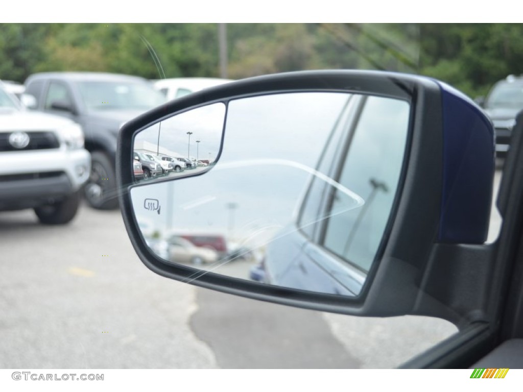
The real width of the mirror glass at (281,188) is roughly 18.3 centimetres.
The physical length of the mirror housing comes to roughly 22.6 centimetres.
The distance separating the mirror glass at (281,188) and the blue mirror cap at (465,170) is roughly 12.1 centimetres.
